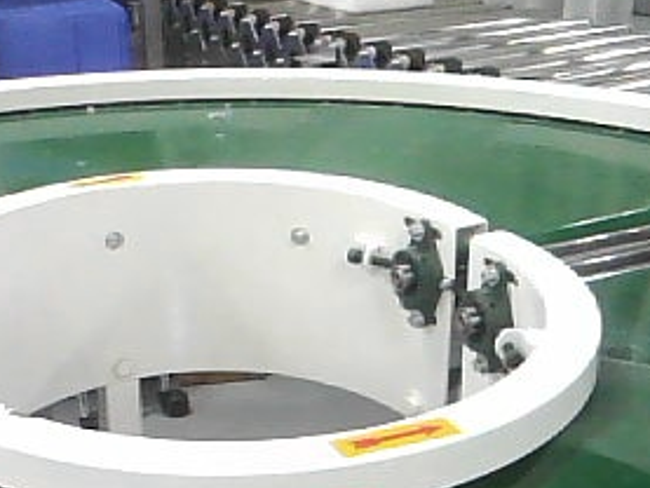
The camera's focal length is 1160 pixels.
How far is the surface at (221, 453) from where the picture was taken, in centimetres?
69.0 centimetres
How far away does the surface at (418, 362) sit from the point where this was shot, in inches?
45.6 inches
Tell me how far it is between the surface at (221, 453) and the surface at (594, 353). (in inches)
11.7 inches
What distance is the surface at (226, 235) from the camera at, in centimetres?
125.4 centimetres
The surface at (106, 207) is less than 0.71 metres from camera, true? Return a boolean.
False
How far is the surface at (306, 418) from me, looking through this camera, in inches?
49.5 inches
